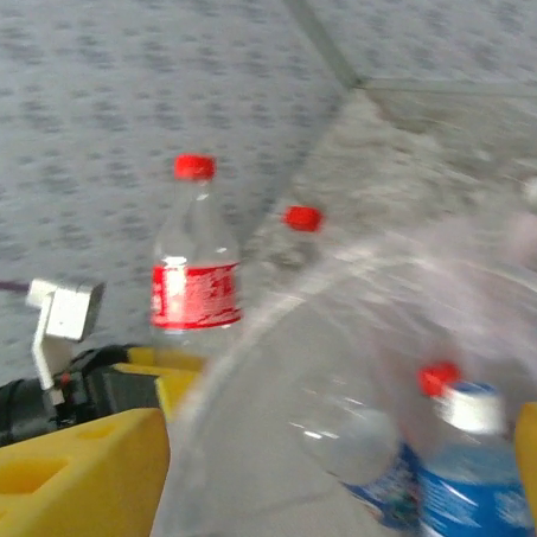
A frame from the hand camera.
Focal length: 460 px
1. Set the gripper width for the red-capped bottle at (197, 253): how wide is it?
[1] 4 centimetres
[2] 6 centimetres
[2] 6 centimetres
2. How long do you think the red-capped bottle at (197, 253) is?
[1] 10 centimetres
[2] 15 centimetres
[2] 15 centimetres
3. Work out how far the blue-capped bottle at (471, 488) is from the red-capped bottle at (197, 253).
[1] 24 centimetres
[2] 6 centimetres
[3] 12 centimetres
[1] 24 centimetres
